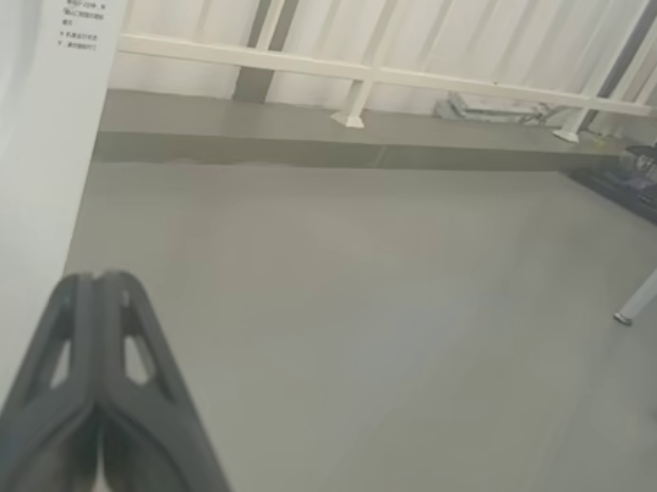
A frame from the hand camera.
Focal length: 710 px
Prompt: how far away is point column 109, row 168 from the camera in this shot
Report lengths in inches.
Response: Maybe 53.9 inches.

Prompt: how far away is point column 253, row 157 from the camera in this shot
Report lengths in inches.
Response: Maybe 63.4 inches.

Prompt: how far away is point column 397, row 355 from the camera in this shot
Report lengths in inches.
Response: Maybe 45.7 inches.

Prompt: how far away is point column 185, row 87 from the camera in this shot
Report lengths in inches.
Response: Maybe 64.2 inches.

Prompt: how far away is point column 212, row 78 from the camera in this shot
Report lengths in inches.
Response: Maybe 64.9 inches.

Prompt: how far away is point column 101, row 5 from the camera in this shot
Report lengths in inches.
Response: Maybe 15.9 inches.

